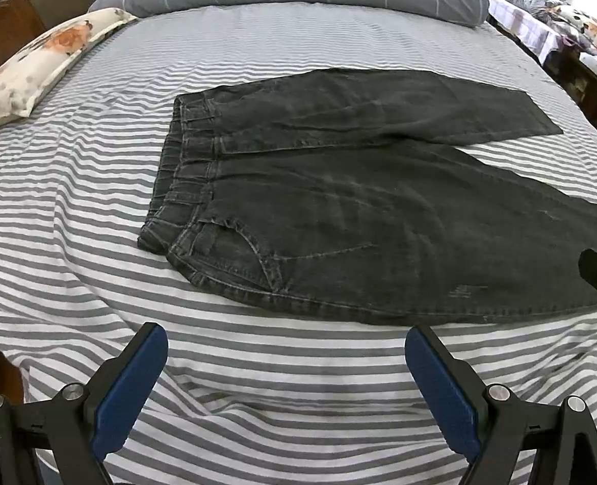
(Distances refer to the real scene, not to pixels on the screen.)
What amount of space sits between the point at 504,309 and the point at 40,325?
50.5 centimetres

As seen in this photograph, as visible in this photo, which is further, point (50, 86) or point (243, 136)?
point (50, 86)

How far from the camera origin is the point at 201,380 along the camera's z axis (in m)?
0.26

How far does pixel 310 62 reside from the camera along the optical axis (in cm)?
53.1

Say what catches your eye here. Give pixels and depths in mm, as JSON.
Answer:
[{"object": "striped sheet", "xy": [45, 209], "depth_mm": 330}]

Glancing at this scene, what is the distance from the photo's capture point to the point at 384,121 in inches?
16.22

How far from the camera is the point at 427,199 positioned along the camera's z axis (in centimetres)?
34.3

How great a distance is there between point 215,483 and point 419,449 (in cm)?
16.5

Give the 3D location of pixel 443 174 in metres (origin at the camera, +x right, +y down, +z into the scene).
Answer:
(0.188, -0.087, 0.367)

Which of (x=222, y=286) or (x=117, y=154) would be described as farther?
(x=117, y=154)

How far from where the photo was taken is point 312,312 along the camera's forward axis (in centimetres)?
28.5

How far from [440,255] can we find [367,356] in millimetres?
130

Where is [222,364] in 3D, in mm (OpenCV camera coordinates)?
(-68, 111, 262)

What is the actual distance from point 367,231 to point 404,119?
8.40 inches

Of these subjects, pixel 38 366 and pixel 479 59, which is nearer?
pixel 38 366

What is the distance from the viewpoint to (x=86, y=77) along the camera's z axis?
1.804 feet

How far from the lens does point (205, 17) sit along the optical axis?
743 millimetres

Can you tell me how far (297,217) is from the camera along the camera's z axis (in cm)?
32.4
